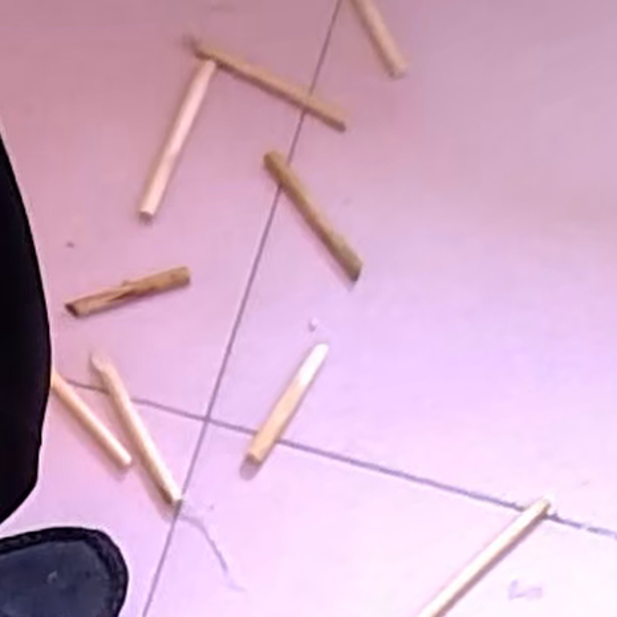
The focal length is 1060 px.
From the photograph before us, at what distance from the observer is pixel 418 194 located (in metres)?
0.659

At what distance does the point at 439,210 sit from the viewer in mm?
654

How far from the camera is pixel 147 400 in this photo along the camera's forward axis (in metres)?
0.612

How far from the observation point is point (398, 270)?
643 mm

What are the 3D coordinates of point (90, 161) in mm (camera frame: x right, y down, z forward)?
(-134, -90, 659)

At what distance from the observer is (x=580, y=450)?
61.2 cm

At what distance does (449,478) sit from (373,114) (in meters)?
0.230

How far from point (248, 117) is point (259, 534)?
0.853 ft

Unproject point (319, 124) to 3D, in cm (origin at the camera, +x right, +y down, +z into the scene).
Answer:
(0.5, -11.2, 67.7)

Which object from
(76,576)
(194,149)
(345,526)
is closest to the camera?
(76,576)

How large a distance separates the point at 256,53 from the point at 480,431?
0.914ft

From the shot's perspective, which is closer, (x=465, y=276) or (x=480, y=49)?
(x=465, y=276)

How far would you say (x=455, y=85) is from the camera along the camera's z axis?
2.267ft

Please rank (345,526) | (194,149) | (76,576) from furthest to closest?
(194,149), (345,526), (76,576)

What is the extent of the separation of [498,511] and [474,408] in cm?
6.0

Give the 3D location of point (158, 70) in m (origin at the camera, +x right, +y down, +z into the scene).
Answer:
(-0.096, -0.149, 0.687)

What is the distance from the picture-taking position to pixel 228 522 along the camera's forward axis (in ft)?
1.904

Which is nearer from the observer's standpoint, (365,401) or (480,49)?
(365,401)

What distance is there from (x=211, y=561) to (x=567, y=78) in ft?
1.217

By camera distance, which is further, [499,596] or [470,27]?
[470,27]

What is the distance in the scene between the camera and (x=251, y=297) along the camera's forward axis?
63.1cm

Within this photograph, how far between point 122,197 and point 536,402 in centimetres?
27.2

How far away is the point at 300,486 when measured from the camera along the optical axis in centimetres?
59.3
